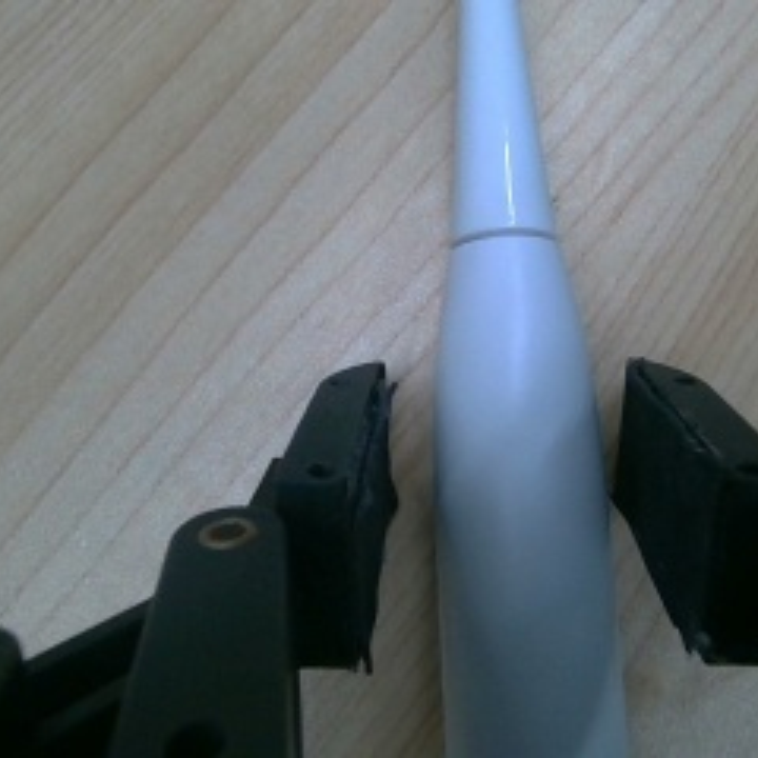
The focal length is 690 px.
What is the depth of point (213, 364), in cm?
11.3
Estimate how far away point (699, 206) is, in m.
0.114
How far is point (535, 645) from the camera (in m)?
0.081
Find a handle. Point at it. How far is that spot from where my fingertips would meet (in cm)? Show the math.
Where the fingertips would meet: at (494, 424), depth ≈ 11.4 cm
Handle: at (519, 459), depth ≈ 8.4 cm
Forward = object depth − fingertip depth = 8.4 − 11.4 = -3.0 cm
Right of the fingertips ≈ 0.1 cm
Down from the fingertips ≈ 0.2 cm
Straight-line distance = √(forward² + right² + down²) = √((-3.0)² + 0.1² + 0.2²) = 3.0 cm
